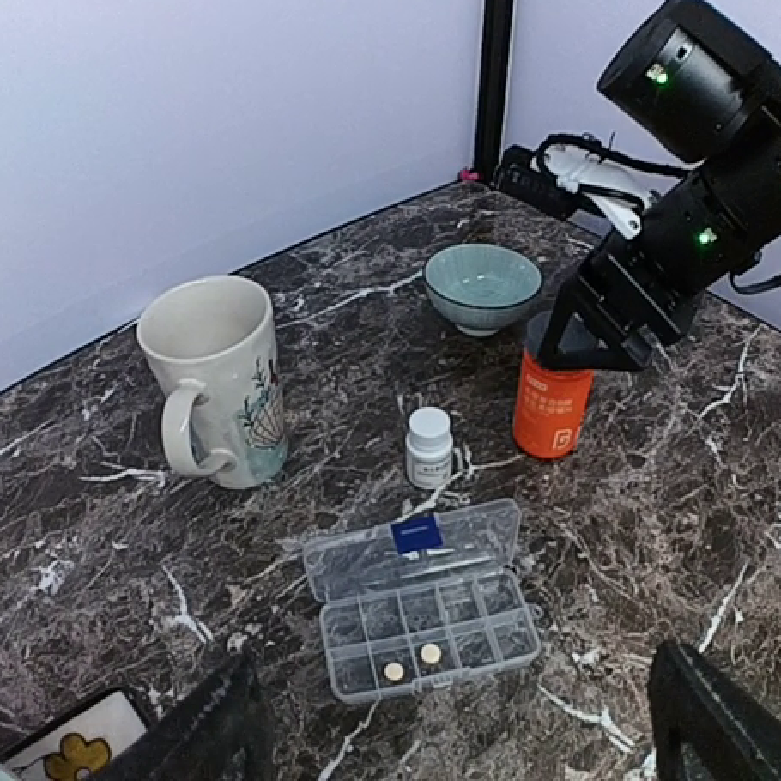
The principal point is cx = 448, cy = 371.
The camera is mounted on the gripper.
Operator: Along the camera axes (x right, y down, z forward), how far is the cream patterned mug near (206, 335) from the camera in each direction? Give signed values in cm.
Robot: -17.6, -2.6, 40.2
